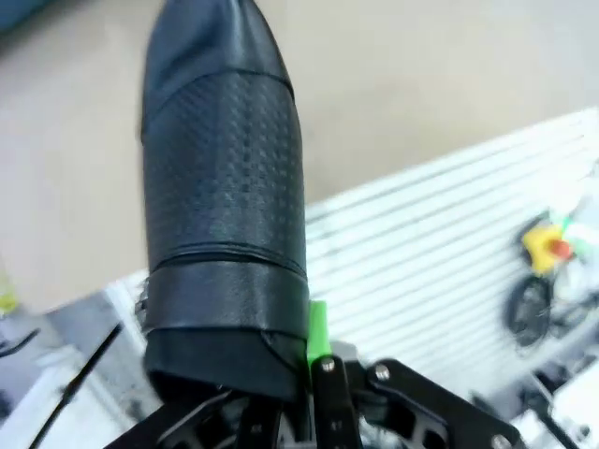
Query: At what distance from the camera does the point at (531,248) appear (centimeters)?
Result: 52.5 centimeters
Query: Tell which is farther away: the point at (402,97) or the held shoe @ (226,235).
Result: the point at (402,97)
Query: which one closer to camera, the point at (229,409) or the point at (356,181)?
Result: the point at (229,409)
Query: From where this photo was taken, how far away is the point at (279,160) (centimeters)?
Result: 12.5 centimeters
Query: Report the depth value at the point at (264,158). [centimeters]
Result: 12.1 centimeters
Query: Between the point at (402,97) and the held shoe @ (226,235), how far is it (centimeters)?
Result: 31.6 centimeters
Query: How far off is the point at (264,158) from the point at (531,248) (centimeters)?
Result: 59.4 centimeters
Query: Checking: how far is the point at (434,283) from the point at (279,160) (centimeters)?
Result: 52.2 centimeters
